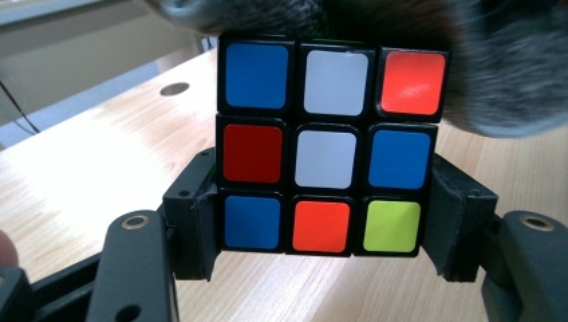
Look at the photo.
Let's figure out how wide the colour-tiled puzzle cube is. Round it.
Maybe 6 centimeters.
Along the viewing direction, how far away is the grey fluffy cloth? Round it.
Depth: 9 centimeters.
